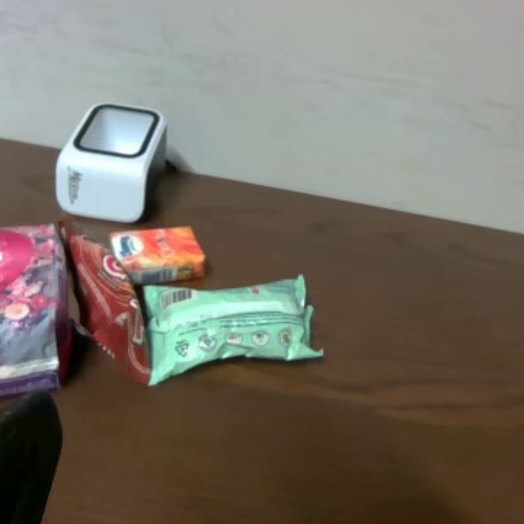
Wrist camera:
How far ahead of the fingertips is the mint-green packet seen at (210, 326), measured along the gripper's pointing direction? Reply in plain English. Approximately 200mm.
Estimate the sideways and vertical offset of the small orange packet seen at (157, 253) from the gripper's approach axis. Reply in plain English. Go 113mm left and 88mm down.
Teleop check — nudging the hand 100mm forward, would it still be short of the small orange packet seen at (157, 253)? Yes
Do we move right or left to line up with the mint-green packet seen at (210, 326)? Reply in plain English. Left.
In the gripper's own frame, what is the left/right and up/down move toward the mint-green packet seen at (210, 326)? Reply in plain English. Shift 56mm left and 103mm down.
